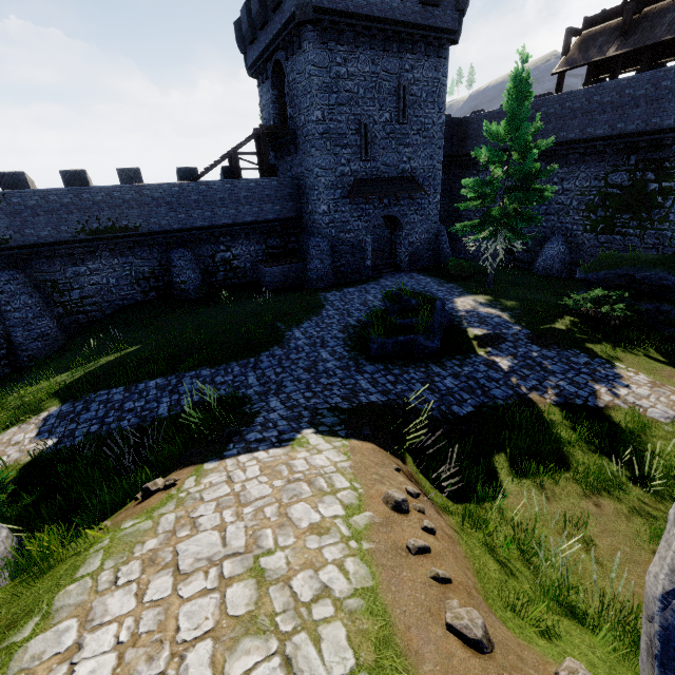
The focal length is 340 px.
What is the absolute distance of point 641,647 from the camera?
2.82 meters

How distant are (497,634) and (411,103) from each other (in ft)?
84.1

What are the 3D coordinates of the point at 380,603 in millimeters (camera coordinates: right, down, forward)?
(347, 2162, 2740)

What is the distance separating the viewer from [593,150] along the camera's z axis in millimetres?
19547

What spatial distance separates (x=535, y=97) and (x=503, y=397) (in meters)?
26.7

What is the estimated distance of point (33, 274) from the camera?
18.5 metres

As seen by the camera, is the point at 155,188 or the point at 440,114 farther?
the point at 440,114

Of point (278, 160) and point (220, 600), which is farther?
point (278, 160)

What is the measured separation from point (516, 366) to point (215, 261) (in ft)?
62.5

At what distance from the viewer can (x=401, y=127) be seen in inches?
851

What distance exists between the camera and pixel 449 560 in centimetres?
351

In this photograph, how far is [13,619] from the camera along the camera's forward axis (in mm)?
2861

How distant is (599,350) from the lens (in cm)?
1230

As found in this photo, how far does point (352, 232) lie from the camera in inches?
890

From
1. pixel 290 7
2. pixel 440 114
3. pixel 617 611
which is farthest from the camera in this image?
pixel 440 114

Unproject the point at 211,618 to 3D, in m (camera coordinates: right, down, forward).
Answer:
(-0.97, 2.16, 2.60)

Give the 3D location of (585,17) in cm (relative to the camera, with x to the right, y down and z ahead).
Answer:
(1448, -1866, 1967)

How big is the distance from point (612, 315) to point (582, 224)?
10.6 metres

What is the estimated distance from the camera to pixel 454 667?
2.29 meters

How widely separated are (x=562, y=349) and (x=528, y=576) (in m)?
9.82

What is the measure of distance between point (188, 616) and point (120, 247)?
22.1 meters

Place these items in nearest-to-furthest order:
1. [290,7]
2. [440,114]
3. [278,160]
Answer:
[290,7], [440,114], [278,160]

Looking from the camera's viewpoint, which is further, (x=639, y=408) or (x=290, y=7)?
(x=290, y=7)
